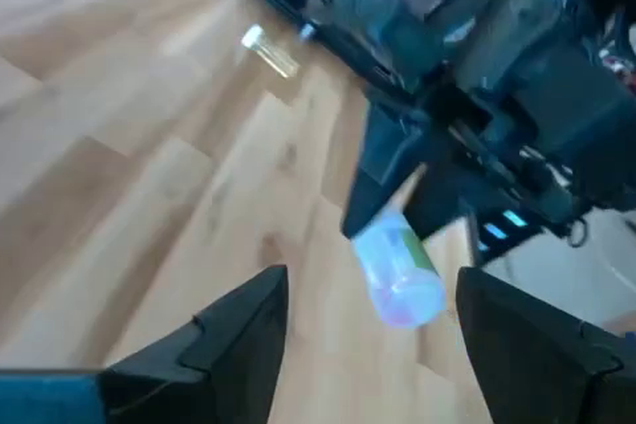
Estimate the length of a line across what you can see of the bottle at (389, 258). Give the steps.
Physical size ≈ 5.9 cm
Edges: (371, 221), (422, 324)
Size in pixels = √((422 − 371)² + (324 − 221)²) = 115 px
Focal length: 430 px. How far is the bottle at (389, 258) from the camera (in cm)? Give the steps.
Depth = focal length × physical size / size in pixels = 430 × 5.9 / 115 = 22.1 cm
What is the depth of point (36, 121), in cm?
27.6
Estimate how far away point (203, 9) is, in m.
0.48
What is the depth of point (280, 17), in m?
0.60
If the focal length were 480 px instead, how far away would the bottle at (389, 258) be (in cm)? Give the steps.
Depth = focal length × physical size / size in pixels = 480 × 5.9 / 115 = 24.6 cm
